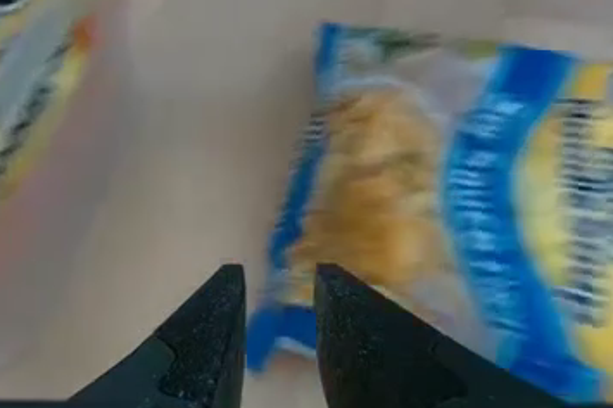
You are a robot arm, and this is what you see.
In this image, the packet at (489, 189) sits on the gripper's right.
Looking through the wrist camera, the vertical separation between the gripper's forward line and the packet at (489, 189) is 0.005 m up.
